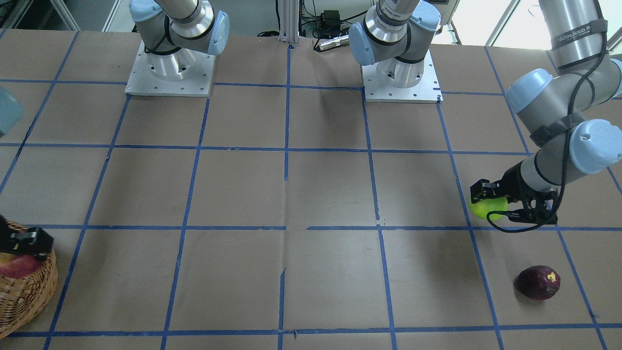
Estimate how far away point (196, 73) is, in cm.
108.4
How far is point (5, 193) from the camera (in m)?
0.862
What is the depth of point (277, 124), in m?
1.018
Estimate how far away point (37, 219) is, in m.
0.834
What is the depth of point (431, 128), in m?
1.038
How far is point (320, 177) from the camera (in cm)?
93.5
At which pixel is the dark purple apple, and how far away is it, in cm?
(537, 282), 74.6 cm
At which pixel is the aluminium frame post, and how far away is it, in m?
(289, 32), 1.158 m
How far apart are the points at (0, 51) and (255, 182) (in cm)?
97.8
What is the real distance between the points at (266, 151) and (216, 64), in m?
0.393
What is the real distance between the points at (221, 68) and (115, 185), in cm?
49.5
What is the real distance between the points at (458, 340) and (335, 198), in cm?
43.0
